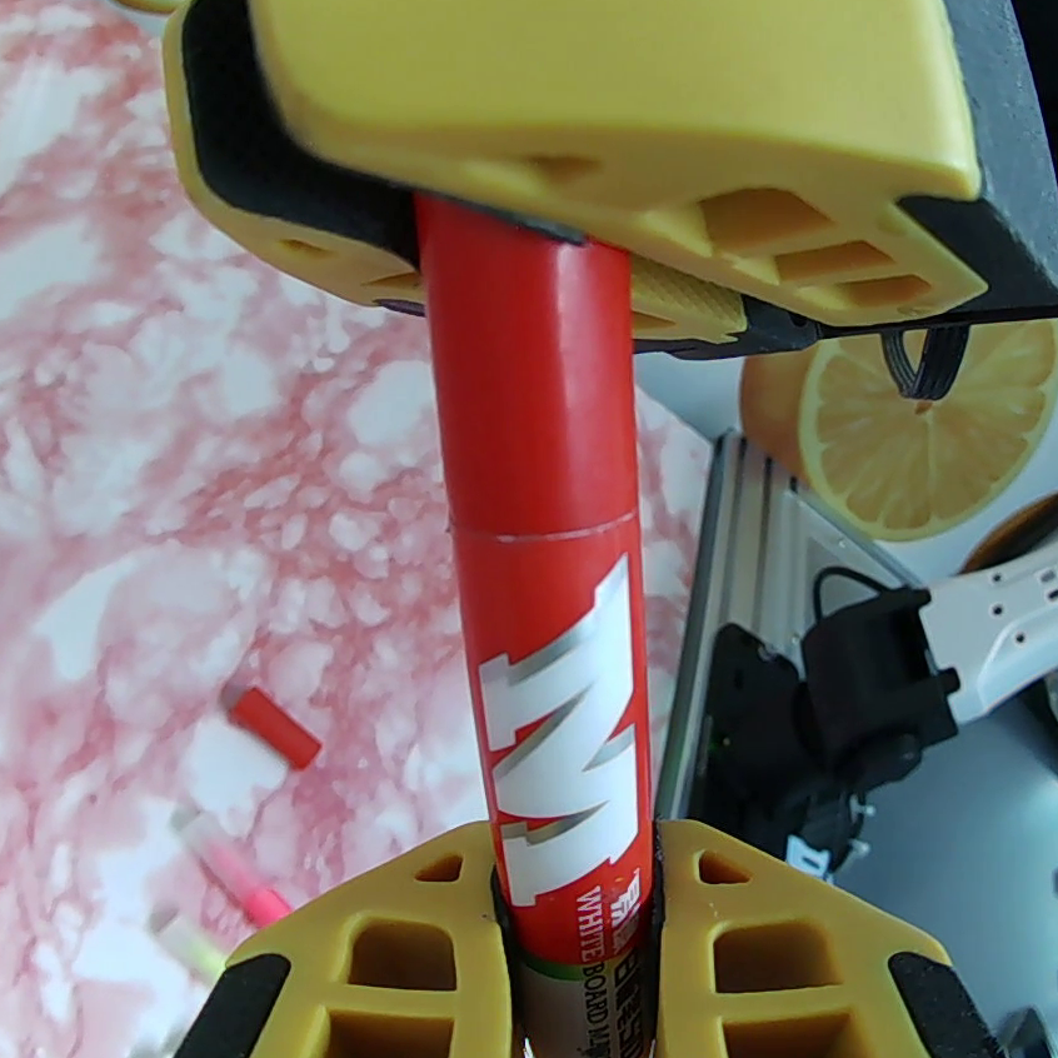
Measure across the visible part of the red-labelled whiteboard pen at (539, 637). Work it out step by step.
Physical size: about 1.3 cm
Endpoints: (466, 642), (643, 632)
Size in the image = sqrt((643 - 466)^2 + (642 - 632)^2) = 177 px
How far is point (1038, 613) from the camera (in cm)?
34.3
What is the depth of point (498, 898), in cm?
7.3
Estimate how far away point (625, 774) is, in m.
0.064
